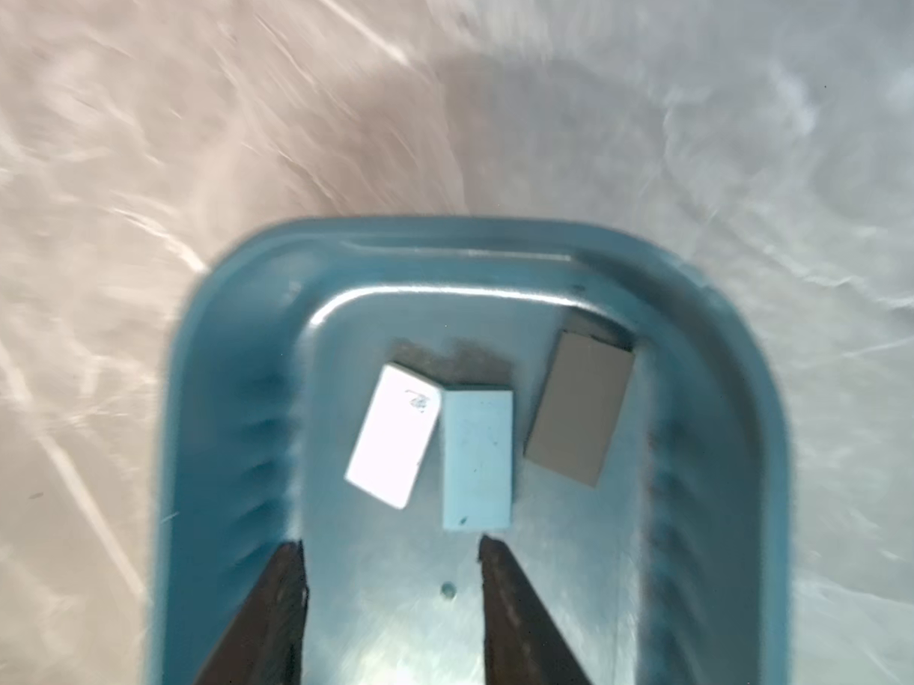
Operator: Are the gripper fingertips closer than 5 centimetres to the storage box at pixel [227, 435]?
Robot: nope
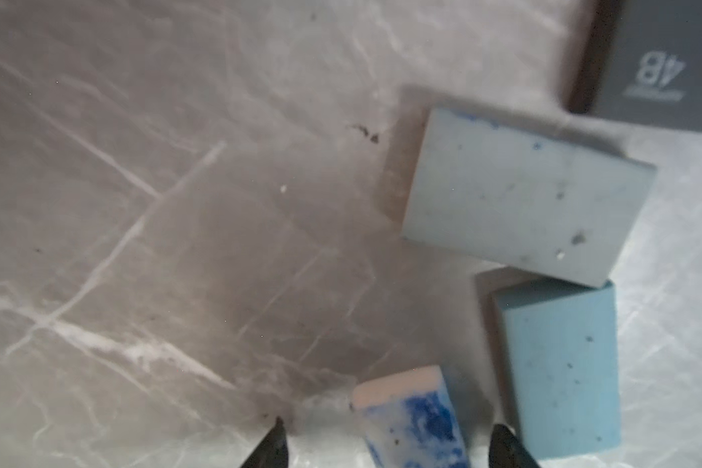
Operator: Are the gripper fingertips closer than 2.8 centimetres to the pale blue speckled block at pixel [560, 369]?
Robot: nope
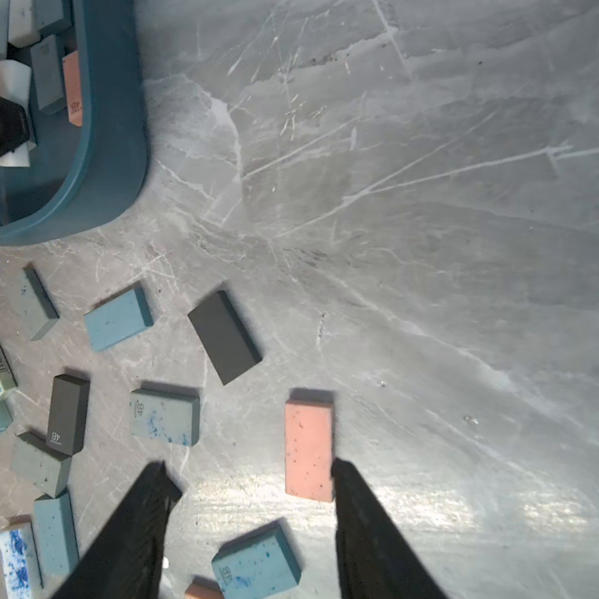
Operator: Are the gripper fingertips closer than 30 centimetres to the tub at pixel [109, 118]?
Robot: yep
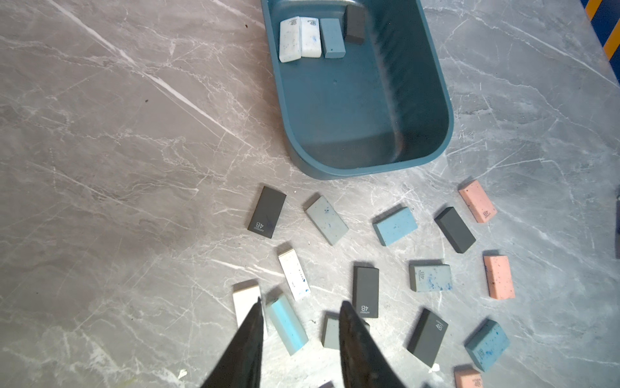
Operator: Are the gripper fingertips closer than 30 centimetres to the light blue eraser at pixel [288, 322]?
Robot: yep
